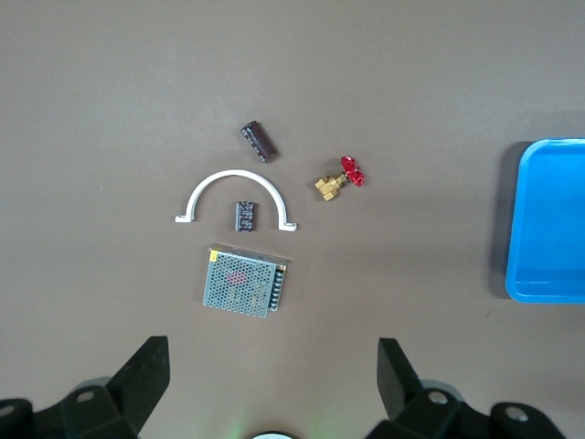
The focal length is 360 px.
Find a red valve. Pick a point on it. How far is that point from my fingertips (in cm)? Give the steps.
Where the fingertips would meet: pixel (273, 357), depth ≈ 16.4 cm
Red valve: pixel (356, 177), depth ≈ 53.7 cm
Ahead = object depth - fingertip depth = 53.7 - 16.4 = 37.3 cm
Right of the fingertips ≈ 10.3 cm
Down from the fingertips ≈ -13.1 cm
Straight-line distance = sqrt(ahead^2 + right^2 + down^2) = sqrt(37.3^2 + 10.3^2 + (-13.1)^2) = 40.9 cm
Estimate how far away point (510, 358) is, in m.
0.630
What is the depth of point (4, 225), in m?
0.618
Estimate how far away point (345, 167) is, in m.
0.536
